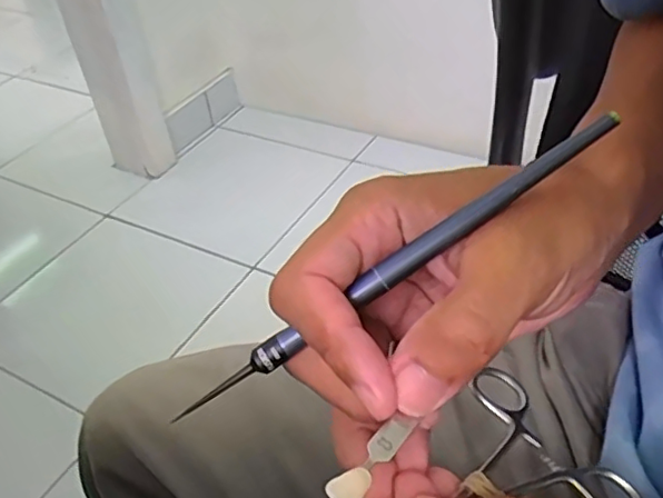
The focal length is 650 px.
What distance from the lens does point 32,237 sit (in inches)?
76.10

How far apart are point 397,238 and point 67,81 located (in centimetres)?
235.9

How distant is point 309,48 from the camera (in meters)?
1.842

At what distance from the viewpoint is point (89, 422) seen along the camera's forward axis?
47.3 cm

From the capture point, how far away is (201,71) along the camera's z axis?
1724 millimetres

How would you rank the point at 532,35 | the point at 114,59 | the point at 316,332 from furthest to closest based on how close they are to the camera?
1. the point at 114,59
2. the point at 532,35
3. the point at 316,332

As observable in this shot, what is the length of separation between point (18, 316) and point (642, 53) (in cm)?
126.3

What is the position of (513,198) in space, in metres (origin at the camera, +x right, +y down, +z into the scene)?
(0.054, -0.015, 0.196)

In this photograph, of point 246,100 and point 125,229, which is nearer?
point 125,229

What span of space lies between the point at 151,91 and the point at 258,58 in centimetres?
31.9

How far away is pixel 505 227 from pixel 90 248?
1333 millimetres

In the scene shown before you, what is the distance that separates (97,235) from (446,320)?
1.370 m

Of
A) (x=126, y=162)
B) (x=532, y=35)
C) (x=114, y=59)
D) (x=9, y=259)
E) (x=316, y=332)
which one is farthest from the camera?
(x=9, y=259)

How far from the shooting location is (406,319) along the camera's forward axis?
226 millimetres

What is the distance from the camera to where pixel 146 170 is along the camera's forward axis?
1.696m

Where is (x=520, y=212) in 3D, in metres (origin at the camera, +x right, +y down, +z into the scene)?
(0.056, -0.011, 0.196)

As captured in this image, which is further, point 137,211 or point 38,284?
point 137,211

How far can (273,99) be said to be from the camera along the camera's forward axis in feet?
5.869

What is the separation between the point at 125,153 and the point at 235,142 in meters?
0.278

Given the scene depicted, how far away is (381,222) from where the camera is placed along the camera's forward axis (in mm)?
201

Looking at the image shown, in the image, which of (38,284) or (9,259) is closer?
(38,284)

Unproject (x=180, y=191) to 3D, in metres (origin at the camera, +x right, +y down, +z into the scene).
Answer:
(-0.366, -0.139, 1.589)

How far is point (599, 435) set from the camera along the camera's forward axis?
30.8 centimetres
